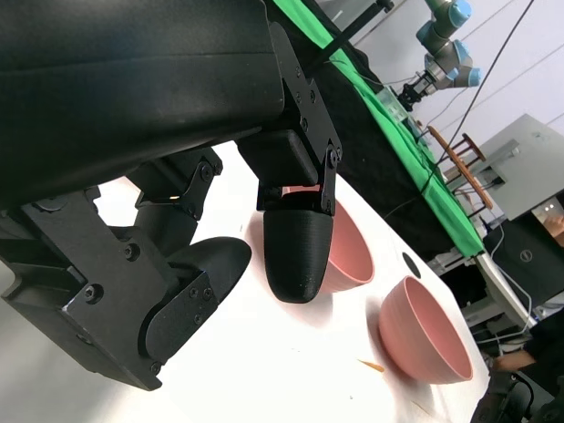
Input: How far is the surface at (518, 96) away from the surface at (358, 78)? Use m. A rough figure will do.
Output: 1.7 meters.
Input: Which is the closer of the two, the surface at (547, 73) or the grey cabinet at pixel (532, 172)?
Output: The grey cabinet at pixel (532, 172).
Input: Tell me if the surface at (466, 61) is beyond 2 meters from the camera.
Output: Nope.
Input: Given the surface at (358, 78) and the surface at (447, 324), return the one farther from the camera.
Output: The surface at (358, 78).
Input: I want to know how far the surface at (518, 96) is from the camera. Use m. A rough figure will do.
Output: 2.2 meters.
